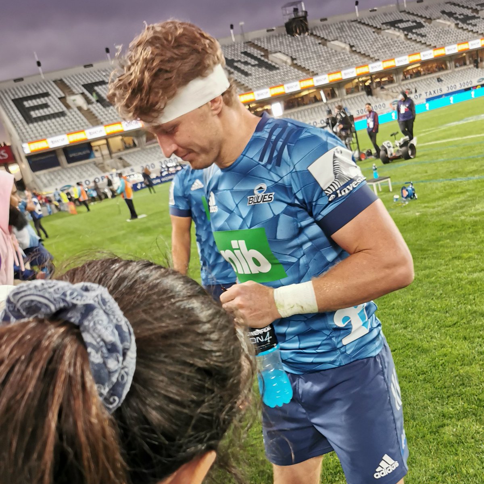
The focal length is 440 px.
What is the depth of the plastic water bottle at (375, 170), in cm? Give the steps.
Endpoints: (374, 163), (376, 178)
Actual span ≈ 33.7 cm
Apparent span = sqrt((376 - 374)^2 + (178 - 163)^2) = 15 px
Depth = focal length * actual span / apparent span = 440 * 33.7 / 15 = 988.5 cm
